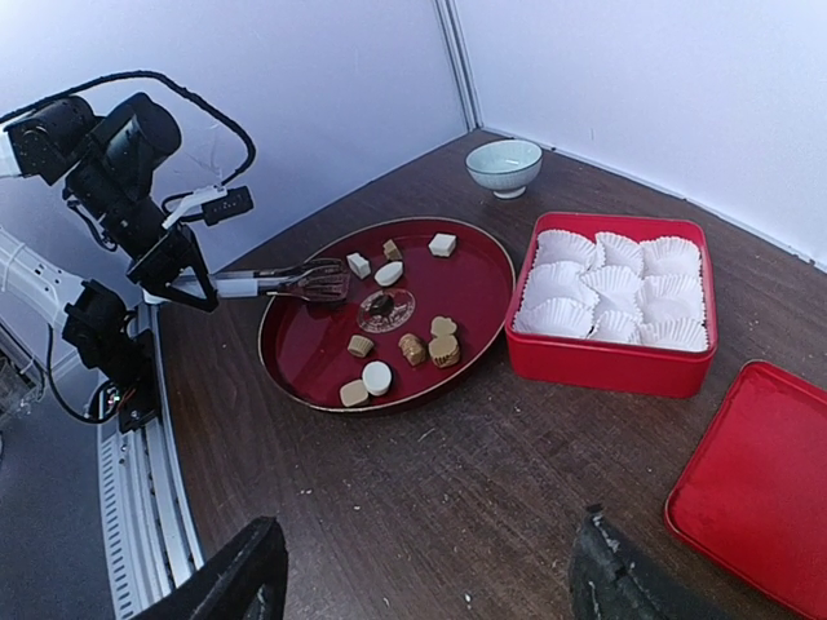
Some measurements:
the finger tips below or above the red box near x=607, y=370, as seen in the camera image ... below
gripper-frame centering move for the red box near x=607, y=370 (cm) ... right by 15.3 and down by 9.6
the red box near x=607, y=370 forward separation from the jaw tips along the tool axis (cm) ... 22.6
